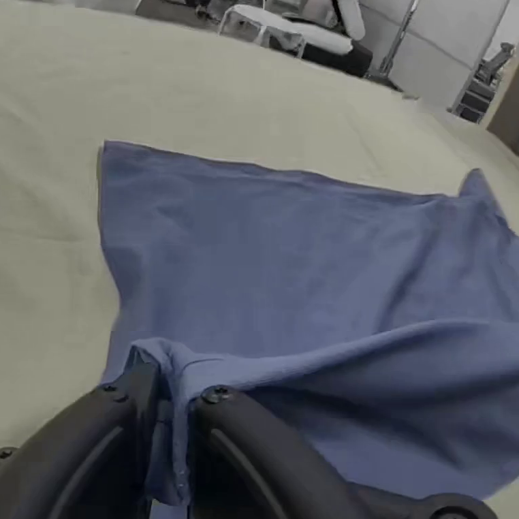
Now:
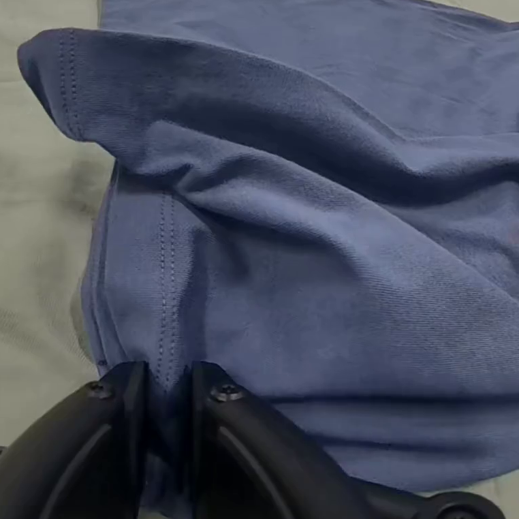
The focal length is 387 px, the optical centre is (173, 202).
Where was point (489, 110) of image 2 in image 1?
[371, 287]
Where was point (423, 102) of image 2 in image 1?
[319, 284]
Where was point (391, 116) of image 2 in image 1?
[293, 297]
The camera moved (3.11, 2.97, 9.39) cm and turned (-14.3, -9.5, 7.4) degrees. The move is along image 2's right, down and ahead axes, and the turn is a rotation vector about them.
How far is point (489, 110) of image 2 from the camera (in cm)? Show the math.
In image 1: (371, 287)
Lens distortion: too large to triangulate
Estimated depth ≈ 17.3 cm
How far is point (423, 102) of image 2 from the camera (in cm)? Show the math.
In image 1: (319, 284)
Lens distortion: too large to triangulate
Estimated depth ≈ 17.5 cm
